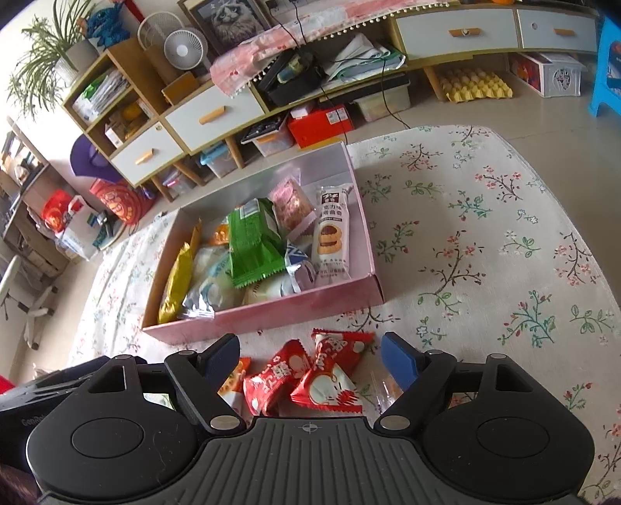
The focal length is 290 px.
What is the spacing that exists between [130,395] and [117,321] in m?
0.41

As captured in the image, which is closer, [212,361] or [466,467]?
[466,467]

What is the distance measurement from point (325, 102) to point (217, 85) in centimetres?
38.8

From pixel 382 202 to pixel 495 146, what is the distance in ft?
0.55

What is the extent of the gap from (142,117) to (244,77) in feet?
1.92

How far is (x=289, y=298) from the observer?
0.722 feet

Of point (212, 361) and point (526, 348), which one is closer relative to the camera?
point (212, 361)

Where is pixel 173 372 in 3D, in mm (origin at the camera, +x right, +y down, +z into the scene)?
(-42, 32, 78)

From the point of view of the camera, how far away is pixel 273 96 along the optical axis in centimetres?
87.6

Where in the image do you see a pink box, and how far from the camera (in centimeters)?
(272, 317), 24.3 centimeters

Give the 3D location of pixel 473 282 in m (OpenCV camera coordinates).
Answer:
(0.131, 0.011, 0.209)

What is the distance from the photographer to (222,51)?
0.91 metres

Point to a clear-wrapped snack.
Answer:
(382, 390)

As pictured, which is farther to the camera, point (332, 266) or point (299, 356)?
point (332, 266)

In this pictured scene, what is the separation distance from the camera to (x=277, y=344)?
0.25m

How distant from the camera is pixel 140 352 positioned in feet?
1.05

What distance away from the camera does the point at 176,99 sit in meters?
0.87

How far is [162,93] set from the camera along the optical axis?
0.83 m

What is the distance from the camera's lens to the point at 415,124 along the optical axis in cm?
87.6
